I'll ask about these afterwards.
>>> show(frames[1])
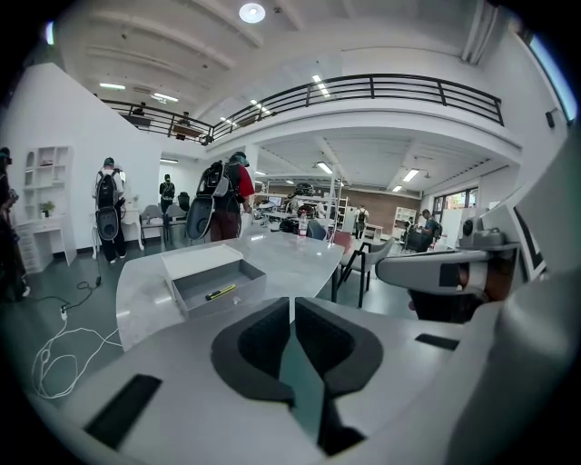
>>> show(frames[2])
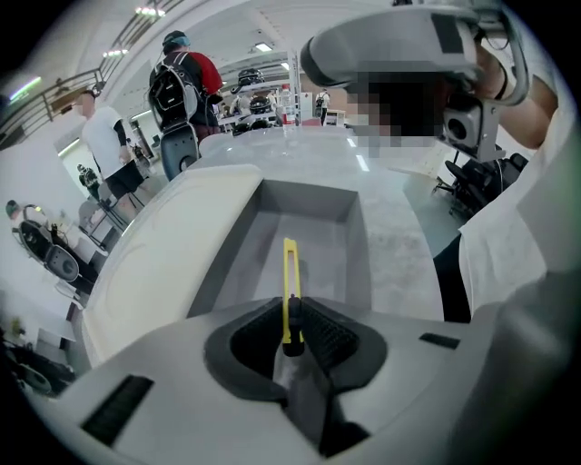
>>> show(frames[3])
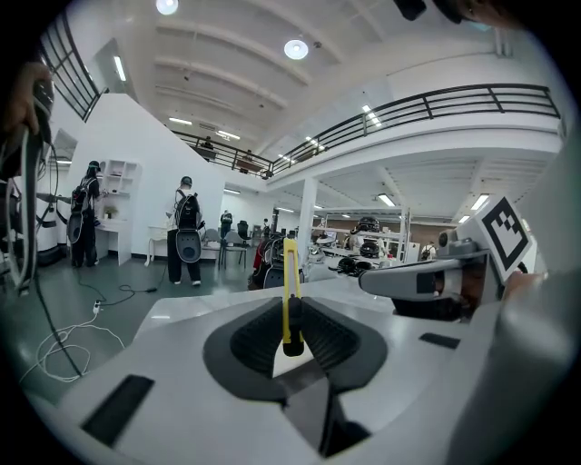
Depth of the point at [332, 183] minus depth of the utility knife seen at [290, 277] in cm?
I'd say 362.8 cm.
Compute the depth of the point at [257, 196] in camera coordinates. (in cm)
Depth: 516.5 cm.
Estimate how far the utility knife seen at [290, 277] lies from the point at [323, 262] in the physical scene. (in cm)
Estimated: 317.6 cm.
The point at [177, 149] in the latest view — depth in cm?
Close to 213.3 cm.
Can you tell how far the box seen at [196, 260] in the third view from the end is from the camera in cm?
39.2 cm or so.
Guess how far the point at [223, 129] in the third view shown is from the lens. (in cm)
Approximately 438.3 cm.
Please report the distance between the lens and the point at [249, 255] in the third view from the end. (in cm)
Somewhere near 67.1 cm.
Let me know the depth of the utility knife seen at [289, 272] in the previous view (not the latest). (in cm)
About 13.2 cm.
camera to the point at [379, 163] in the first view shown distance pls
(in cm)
I'd estimate 332.2 cm.
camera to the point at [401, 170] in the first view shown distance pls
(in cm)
Approximately 317.5 cm.
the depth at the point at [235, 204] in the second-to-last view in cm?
About 13.7 cm from the camera.
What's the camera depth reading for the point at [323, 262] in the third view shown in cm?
Around 312.2 cm.
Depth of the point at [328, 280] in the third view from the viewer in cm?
Estimated at 86.1 cm.
